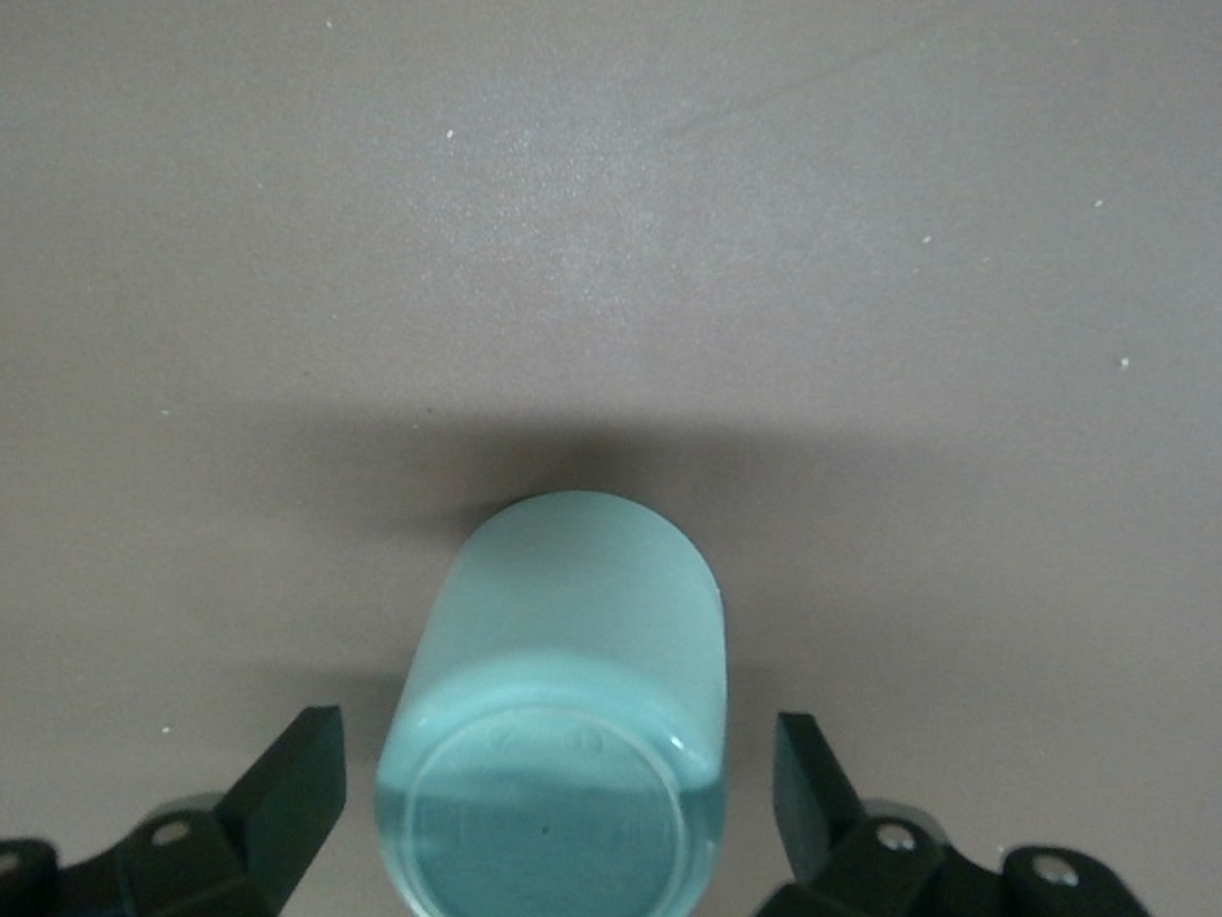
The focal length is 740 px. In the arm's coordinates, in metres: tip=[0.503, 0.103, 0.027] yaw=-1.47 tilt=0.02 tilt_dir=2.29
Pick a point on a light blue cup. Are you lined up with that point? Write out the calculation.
Light blue cup: at (554, 778)
Going straight down, the gripper lands at: (567, 730)
Error right in the image ≈ 0.002 m
Error up in the image ≈ 0.019 m, ignoring height (the point only appears below the landing spot because of the viewpoint)
Image right, in the arm's axes = (cos(yaw), sin(yaw)) = (cos(-1.47), sin(-1.47)) = (0.101, -0.995)
Image up, in the arm's axes = (-sin(yaw), cos(yaw)) = (0.995, 0.101)
Move = error right × image right + error up × image up = 0.002 × (0.101, -0.995) + 0.019 × (0.995, 0.101) = (0.019, 0.000) m
Goal = tip + move = (0.503, 0.103) + (0.019, 0.000) = (0.522, 0.103) m
Length of the move = √(0.019² + 0.000²) = 0.019 m
Lined up (within 0.02 m)? 0.019 < 0.02, so yes
